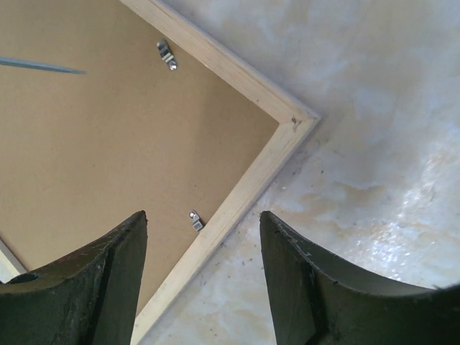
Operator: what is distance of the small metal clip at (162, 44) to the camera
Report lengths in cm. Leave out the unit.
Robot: 21.9
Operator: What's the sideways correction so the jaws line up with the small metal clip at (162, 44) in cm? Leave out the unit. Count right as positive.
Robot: -3.1
